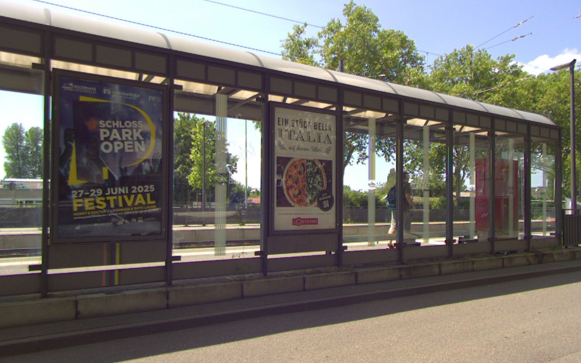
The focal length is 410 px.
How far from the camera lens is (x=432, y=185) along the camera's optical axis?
71673 millimetres

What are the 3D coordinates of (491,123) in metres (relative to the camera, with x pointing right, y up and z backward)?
(4.19, 1.17, -8.90)

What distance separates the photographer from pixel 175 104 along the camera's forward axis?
690 cm

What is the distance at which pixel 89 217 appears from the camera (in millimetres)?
4450

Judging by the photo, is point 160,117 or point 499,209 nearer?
point 160,117

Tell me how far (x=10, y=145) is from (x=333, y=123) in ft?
14.3

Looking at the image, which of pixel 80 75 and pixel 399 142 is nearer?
pixel 80 75

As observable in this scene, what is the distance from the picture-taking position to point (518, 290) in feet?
22.7

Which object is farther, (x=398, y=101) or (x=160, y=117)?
(x=398, y=101)

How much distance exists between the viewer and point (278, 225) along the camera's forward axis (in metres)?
5.93

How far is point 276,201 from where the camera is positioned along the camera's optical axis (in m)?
5.92

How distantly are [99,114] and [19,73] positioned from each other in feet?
6.95

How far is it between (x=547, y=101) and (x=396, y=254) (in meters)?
48.3

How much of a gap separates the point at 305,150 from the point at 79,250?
341 centimetres

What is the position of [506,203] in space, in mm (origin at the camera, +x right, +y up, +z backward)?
(4719, -473, -9310)

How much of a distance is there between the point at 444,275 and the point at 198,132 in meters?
31.2

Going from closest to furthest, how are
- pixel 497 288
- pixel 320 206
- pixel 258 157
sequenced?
pixel 258 157, pixel 320 206, pixel 497 288

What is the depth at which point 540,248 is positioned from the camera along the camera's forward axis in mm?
9685

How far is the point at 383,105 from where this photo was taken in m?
7.19

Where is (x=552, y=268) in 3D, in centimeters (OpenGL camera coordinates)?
(542, -175, -883)

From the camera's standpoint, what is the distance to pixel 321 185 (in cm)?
639

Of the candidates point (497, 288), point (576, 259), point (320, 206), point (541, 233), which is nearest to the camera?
point (320, 206)

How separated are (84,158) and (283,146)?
274cm
